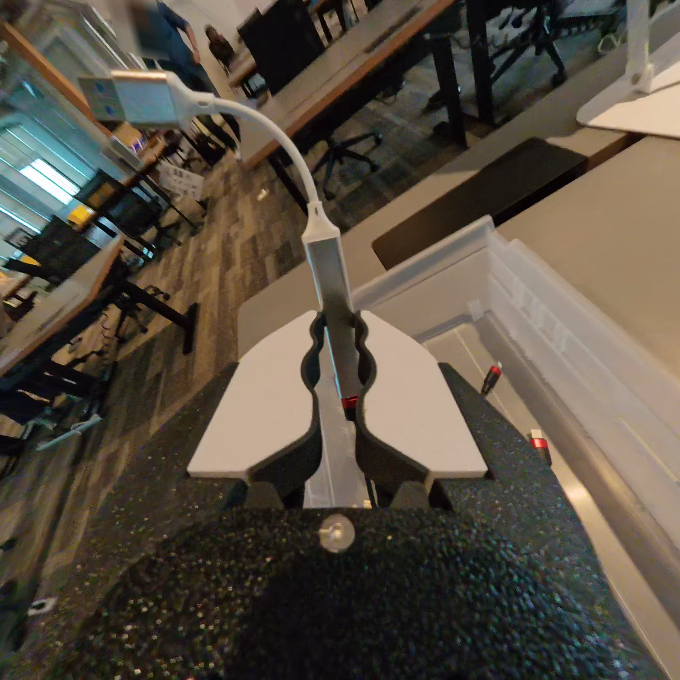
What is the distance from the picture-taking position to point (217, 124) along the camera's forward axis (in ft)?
14.689

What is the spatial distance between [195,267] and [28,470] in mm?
2300

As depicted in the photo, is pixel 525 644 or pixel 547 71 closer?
pixel 525 644

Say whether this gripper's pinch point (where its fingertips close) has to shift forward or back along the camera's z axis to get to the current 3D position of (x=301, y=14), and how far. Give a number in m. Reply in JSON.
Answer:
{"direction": "forward", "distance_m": 1.691}

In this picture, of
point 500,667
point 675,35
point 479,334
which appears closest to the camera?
point 500,667

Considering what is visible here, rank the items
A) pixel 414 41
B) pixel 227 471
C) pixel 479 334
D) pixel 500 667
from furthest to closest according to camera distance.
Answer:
1. pixel 414 41
2. pixel 479 334
3. pixel 227 471
4. pixel 500 667

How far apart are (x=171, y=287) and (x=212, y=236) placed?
720 millimetres

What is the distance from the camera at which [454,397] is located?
0.264 feet

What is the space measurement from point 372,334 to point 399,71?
1.656 metres

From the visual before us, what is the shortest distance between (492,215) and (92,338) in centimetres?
449.4

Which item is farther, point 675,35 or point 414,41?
point 414,41

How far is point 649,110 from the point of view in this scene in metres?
0.310

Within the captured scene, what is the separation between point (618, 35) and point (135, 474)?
8.531 ft

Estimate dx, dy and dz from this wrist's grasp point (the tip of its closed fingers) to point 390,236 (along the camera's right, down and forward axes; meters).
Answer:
(0.077, -0.144, 0.285)

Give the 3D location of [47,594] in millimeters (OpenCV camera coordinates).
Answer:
(-1612, 1401, 1573)

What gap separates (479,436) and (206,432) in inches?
2.65

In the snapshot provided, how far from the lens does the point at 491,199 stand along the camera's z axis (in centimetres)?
36.5

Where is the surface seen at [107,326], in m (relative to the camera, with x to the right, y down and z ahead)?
(-2.782, -0.163, 3.413)

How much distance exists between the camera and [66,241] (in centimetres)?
255.4

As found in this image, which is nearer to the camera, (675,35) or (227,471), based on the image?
(227,471)

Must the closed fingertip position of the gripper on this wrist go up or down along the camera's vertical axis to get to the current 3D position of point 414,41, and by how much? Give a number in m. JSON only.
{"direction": "up", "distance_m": 1.231}

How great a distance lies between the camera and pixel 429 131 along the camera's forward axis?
2020 millimetres

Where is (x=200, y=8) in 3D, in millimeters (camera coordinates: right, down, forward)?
(-2377, -5672, 4879)

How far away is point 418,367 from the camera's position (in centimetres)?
9.2

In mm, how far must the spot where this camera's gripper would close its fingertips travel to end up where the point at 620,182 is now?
354

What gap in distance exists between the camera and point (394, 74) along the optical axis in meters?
1.255

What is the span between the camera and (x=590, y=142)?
13.11 inches
